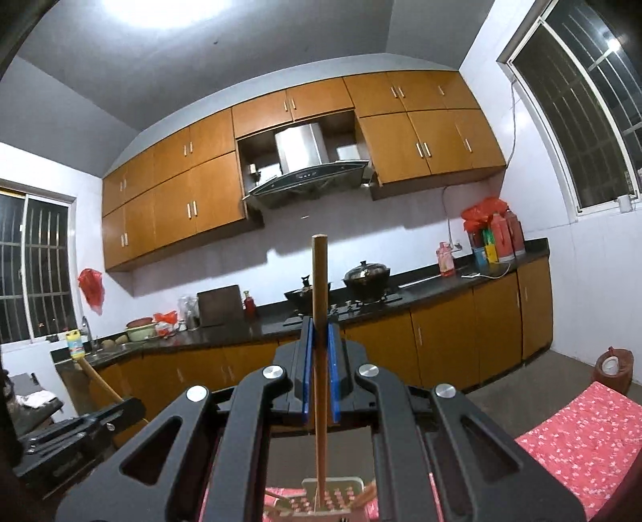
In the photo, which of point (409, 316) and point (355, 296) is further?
point (355, 296)

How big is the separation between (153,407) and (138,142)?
2386 millimetres

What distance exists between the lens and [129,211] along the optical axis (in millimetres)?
1681

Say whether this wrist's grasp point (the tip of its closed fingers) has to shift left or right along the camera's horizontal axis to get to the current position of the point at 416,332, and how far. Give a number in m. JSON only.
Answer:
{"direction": "right", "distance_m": 0.535}

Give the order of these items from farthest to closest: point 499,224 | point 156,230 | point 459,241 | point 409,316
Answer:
point 459,241
point 156,230
point 499,224
point 409,316

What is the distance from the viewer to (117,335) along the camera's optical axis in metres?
1.67

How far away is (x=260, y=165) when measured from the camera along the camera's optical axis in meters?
1.95

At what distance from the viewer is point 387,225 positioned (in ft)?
6.13

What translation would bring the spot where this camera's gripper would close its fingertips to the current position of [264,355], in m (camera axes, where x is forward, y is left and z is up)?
(1.210, 0.328, -0.513)

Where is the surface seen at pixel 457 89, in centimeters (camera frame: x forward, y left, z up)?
(147.9, -115.8, 145.1)

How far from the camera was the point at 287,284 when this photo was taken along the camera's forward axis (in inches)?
75.33

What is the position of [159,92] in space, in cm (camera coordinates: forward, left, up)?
(138.7, 136.7, 142.8)

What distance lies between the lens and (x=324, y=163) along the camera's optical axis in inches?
63.48

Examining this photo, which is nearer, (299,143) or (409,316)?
(409,316)

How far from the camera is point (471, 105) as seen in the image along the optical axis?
1467 mm

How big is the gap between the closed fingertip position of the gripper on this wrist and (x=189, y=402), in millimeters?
93

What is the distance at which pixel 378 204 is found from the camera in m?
1.88

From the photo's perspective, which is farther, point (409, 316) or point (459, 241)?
point (459, 241)

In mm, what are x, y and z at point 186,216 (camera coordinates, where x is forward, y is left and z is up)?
(1618, 986, 330)

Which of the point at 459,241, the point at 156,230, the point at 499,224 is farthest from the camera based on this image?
the point at 459,241

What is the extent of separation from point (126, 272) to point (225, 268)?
124.5cm

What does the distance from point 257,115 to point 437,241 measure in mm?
1710

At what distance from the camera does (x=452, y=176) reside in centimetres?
159.4

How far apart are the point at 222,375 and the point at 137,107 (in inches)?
90.89

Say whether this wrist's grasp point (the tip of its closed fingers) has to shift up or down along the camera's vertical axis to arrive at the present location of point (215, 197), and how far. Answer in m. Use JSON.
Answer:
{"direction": "up", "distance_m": 0.485}

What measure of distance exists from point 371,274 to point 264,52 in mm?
1887

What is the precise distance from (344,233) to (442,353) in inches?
44.22
